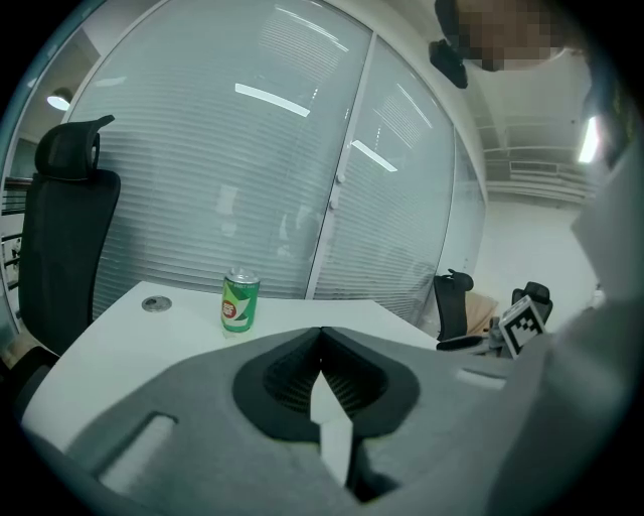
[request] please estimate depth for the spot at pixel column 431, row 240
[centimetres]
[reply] The camera sees the spot at pixel column 431, row 240 at a depth of 92 cm.
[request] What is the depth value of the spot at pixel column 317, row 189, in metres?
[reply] The distance between the lens and the spot at pixel column 317, row 189 is 0.49 m.
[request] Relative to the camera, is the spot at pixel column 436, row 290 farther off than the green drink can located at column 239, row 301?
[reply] Yes
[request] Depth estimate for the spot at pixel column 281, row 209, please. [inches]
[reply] The estimated depth of the spot at pixel column 281, row 209 from the camera is 18 in.
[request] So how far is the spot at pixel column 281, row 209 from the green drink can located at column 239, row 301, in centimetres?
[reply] The 3D distance between the spot at pixel column 281, row 209 and the green drink can located at column 239, row 301 comes to 31 cm.
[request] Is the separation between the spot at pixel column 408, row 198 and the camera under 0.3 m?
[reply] No
